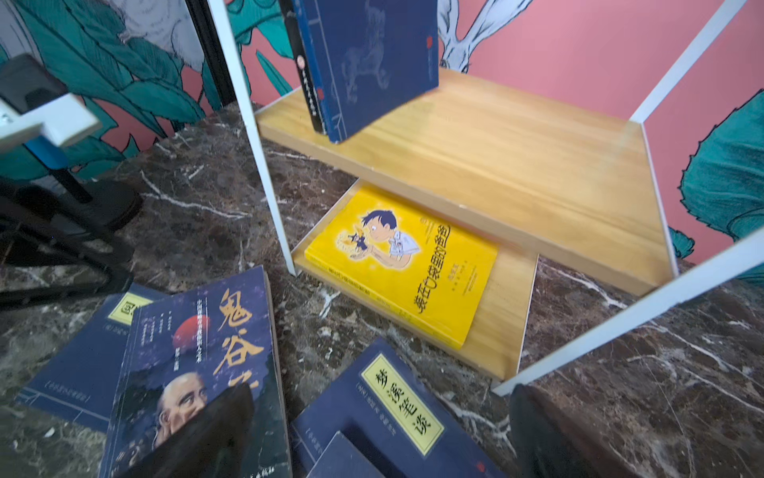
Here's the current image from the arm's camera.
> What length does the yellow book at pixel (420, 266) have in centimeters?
about 20.6cm
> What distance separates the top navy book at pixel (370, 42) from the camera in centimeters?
about 18.4cm
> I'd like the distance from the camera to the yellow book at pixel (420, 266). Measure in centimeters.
about 33.0cm
